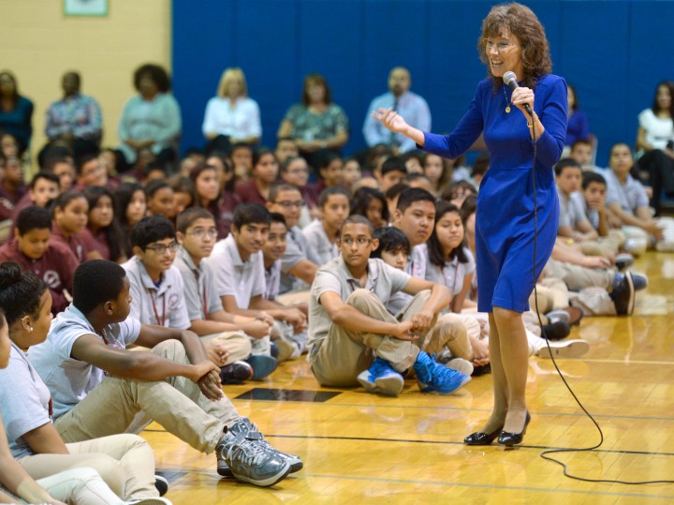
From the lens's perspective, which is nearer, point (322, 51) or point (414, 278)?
point (414, 278)

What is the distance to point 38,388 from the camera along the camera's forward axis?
15.0 ft

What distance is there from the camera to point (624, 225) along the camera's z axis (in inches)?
613

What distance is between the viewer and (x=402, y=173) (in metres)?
12.2

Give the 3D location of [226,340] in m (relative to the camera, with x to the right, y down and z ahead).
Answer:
(-0.51, 0.41, 7.80)

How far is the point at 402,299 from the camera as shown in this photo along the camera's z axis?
8.11 metres

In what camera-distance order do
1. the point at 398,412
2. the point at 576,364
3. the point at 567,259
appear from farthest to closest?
1. the point at 567,259
2. the point at 576,364
3. the point at 398,412

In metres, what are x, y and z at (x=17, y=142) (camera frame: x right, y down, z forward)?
(-3.14, -1.08, 16.57)

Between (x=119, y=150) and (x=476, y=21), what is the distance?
4.34 m

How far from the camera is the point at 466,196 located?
32.4ft

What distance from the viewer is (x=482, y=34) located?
5973mm

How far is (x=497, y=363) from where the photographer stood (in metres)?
6.08

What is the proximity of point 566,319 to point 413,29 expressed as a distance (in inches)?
389

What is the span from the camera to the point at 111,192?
1043 centimetres

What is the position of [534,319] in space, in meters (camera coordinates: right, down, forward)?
(1.10, 0.38, 9.40)

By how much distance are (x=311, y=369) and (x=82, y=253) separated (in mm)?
2174

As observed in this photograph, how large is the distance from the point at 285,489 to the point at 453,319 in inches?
101

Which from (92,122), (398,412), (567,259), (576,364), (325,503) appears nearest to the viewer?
(325,503)

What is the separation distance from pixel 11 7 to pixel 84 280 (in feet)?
48.0

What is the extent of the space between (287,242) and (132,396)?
190 inches

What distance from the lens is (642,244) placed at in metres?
15.0

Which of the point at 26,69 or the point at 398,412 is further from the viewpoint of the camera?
the point at 26,69

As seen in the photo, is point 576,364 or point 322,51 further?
point 322,51
